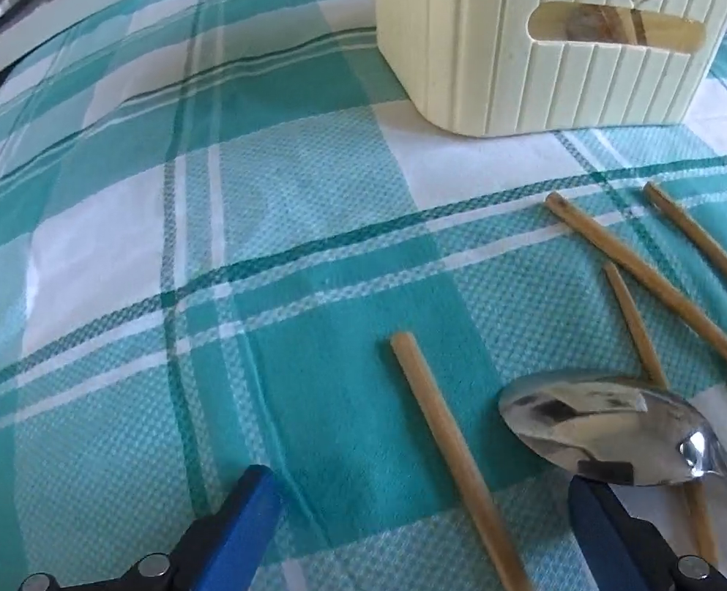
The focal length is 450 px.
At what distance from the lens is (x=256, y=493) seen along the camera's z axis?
0.324 ft

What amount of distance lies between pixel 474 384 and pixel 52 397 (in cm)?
15.0

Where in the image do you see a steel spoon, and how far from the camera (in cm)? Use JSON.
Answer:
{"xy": [609, 431], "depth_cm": 10.2}

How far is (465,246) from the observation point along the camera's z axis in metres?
0.151

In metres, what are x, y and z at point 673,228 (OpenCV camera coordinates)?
(0.121, -0.031, 0.149)

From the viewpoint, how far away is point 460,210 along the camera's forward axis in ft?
0.527

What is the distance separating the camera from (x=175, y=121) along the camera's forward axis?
219mm

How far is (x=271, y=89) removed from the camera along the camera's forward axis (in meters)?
0.222

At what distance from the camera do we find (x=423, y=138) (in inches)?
7.32

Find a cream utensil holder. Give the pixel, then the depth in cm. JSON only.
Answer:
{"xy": [542, 3], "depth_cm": 13.1}

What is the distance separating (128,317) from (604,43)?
21.4cm

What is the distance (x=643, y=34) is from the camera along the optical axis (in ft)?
0.466

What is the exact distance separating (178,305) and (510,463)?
4.71 inches

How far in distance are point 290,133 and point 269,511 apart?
0.518 feet

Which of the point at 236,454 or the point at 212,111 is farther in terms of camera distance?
the point at 212,111

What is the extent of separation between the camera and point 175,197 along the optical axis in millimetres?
182

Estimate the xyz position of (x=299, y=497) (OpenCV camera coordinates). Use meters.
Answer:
(-0.018, 0.053, 0.112)

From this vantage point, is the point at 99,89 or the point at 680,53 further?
the point at 99,89

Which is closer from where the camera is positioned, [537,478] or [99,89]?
[537,478]
